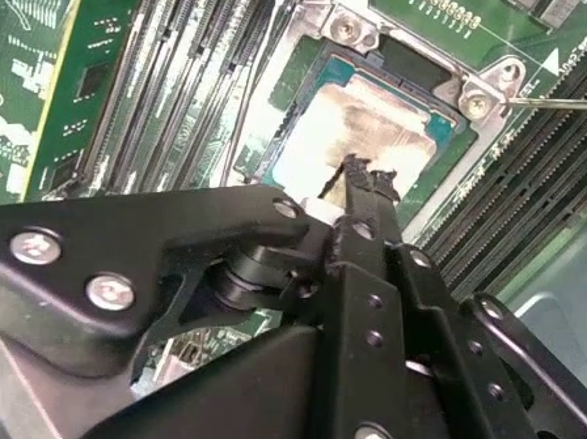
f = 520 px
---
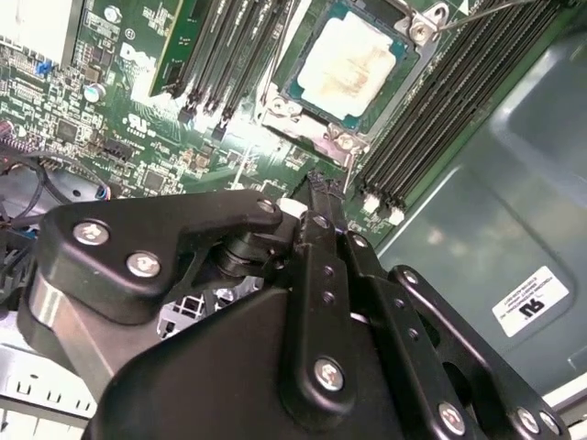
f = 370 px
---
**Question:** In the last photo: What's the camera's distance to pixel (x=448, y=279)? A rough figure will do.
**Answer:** about 20cm

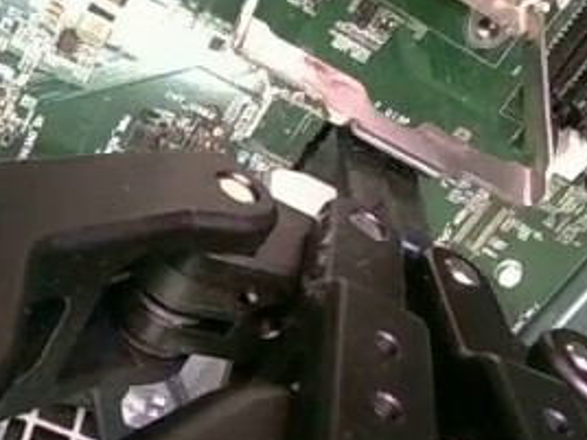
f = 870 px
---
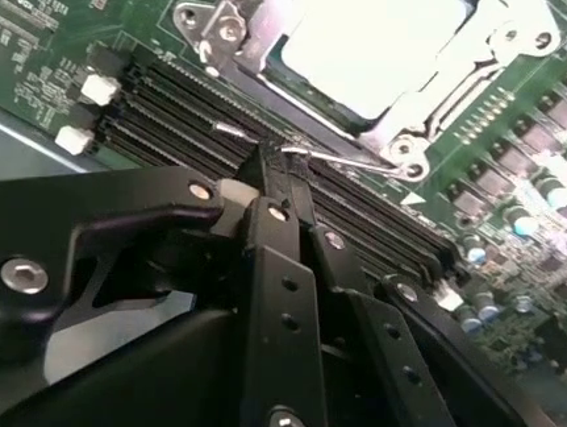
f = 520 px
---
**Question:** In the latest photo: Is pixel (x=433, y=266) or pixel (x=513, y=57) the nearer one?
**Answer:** pixel (x=513, y=57)

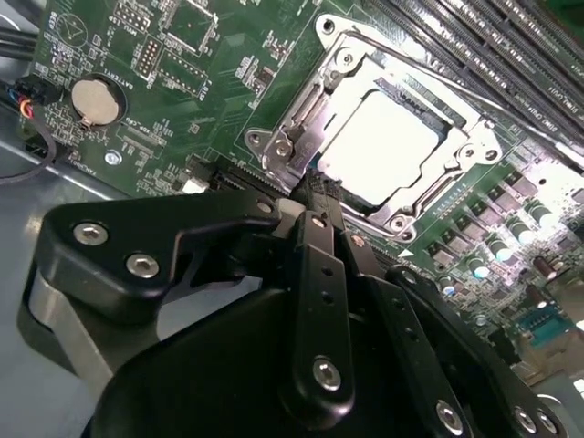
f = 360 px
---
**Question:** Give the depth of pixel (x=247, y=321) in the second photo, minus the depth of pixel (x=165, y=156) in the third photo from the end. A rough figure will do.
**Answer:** -4cm

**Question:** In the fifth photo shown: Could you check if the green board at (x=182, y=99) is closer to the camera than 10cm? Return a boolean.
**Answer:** false

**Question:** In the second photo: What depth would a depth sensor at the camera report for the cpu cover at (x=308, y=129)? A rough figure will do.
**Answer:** about 21cm

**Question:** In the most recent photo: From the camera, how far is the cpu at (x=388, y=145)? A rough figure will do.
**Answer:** about 16cm

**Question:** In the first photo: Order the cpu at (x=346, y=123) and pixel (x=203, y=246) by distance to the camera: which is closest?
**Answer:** pixel (x=203, y=246)

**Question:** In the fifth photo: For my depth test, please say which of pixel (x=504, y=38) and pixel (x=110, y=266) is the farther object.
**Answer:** pixel (x=504, y=38)

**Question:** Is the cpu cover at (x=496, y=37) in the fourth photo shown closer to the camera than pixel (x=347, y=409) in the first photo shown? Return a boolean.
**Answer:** false

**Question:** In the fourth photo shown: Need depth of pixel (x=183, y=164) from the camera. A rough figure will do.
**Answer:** about 18cm

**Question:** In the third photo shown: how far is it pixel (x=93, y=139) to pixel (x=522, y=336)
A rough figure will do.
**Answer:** about 13cm

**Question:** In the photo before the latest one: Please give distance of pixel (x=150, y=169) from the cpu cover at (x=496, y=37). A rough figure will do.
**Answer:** about 11cm

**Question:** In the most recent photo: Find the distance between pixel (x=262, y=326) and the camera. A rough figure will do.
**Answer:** about 8cm

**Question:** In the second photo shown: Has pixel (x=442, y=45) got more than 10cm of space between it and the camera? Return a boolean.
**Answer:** true

